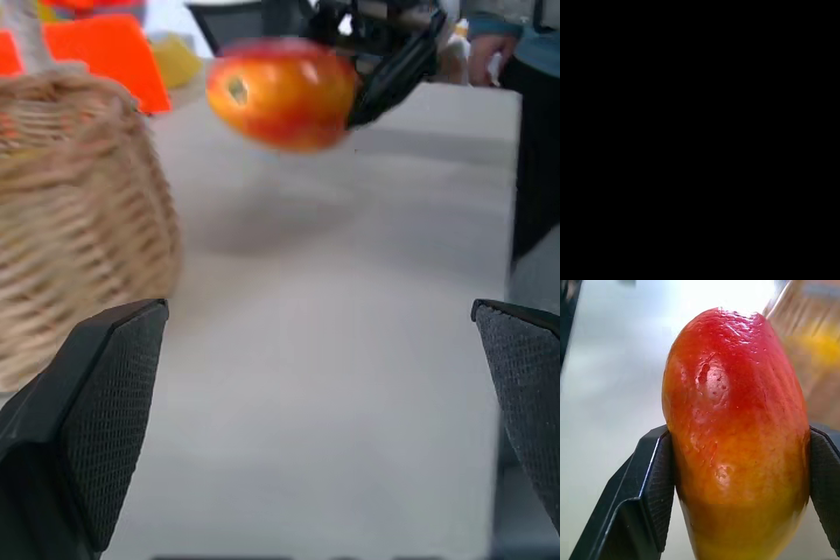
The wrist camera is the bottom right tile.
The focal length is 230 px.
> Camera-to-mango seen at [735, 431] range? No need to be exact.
about 3 inches
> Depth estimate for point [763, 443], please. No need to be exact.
about 3 inches
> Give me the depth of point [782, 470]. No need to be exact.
about 3 inches
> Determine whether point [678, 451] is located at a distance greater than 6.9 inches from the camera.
no
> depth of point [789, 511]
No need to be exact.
about 3 inches
